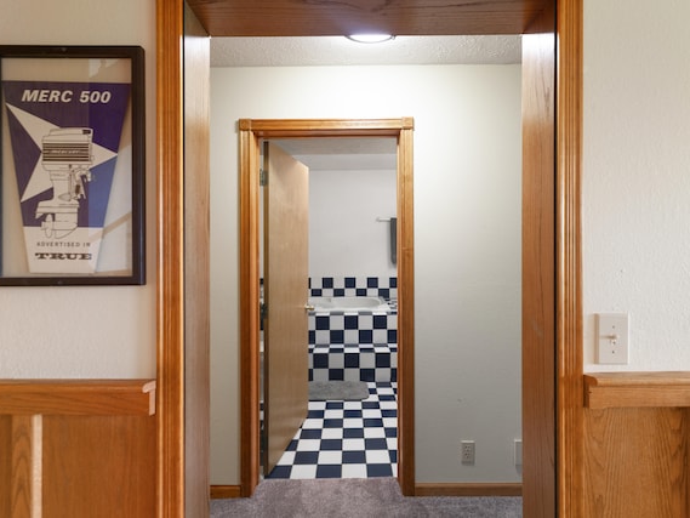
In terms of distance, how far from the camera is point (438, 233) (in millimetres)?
2383

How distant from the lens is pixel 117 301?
1064 mm

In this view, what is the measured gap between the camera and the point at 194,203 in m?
1.16

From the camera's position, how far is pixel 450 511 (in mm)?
2241

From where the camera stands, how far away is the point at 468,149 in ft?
7.74

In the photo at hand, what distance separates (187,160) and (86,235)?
29 cm

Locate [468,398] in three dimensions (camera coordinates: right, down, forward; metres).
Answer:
(0.66, 0.75, 2.39)

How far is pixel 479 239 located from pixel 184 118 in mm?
1713

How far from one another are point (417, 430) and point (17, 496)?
70.5 inches

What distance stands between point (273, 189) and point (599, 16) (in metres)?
2.03

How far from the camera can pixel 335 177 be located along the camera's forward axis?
5.39 m

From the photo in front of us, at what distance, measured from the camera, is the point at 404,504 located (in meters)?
2.31

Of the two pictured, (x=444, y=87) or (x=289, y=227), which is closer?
(x=444, y=87)

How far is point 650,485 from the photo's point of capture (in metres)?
1.00

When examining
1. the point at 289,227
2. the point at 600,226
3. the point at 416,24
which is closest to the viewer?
the point at 600,226

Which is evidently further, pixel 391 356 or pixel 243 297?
pixel 391 356

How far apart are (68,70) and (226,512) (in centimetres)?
210

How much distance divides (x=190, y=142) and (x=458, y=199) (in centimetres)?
158

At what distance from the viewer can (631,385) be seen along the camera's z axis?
3.19ft

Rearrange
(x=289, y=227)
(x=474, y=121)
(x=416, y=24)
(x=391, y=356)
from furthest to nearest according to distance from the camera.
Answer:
(x=391, y=356) > (x=289, y=227) > (x=474, y=121) > (x=416, y=24)

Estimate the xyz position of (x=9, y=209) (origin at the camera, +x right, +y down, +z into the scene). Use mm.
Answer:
(-769, -114, 1059)

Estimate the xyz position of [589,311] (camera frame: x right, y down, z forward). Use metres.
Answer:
(0.56, 0.12, 1.02)

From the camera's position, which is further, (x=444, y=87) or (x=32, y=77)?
(x=444, y=87)
